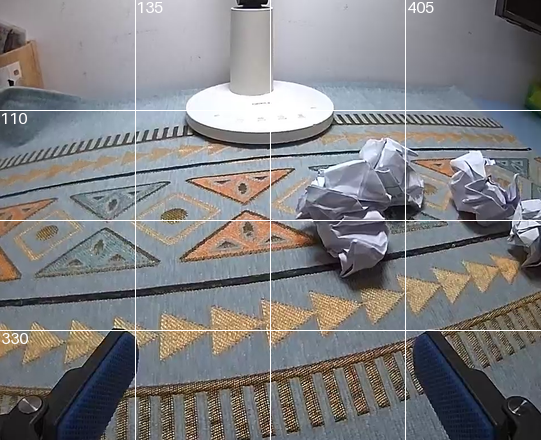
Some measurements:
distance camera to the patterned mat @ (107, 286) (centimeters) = 17.6
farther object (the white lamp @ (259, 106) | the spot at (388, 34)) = spot at (388, 34)
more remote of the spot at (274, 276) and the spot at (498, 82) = spot at (498, 82)
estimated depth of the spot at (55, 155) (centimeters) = 29.8
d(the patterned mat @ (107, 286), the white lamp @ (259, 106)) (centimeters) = 23.1
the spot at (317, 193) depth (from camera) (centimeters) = 18.0
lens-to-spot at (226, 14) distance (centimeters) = 36.2
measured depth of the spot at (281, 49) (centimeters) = 40.1
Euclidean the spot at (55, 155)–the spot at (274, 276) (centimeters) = 26.6
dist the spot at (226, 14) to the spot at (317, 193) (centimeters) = 30.7
